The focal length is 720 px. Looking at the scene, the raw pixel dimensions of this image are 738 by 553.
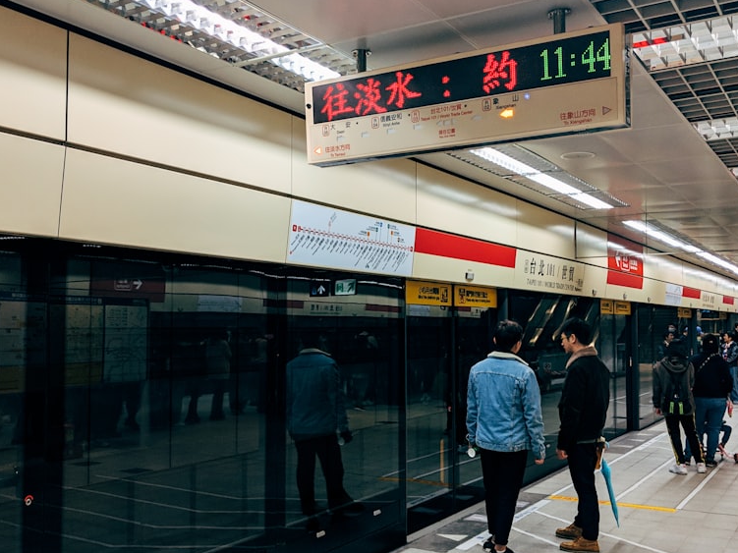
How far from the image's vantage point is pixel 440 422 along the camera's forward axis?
20.5 ft

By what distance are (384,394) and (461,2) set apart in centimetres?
303

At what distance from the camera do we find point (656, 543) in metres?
5.02

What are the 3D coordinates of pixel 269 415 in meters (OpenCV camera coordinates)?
(-0.57, 0.80, 4.15)

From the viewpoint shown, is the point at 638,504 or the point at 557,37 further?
the point at 638,504

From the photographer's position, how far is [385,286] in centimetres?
524

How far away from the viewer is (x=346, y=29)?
3.23 m

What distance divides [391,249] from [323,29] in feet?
7.03

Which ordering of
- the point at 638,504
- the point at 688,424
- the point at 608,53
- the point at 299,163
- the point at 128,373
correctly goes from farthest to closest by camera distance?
1. the point at 688,424
2. the point at 638,504
3. the point at 299,163
4. the point at 128,373
5. the point at 608,53

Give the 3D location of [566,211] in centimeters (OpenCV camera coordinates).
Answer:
(222, -73, 813)

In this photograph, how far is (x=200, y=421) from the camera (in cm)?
377

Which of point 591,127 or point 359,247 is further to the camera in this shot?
point 359,247

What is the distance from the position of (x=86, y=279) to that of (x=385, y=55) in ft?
5.79

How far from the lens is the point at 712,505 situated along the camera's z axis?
20.0 feet

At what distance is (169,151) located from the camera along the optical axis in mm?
3437

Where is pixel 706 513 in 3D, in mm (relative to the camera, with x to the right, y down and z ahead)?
(2743, 1927, 5826)

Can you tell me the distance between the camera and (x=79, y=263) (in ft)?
10.4

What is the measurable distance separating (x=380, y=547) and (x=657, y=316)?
8932 mm

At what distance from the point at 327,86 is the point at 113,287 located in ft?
4.49

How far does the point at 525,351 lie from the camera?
765 cm

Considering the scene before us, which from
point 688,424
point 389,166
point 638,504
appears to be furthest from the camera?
point 688,424

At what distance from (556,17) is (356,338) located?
2.59 metres

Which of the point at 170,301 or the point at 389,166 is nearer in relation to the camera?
the point at 170,301
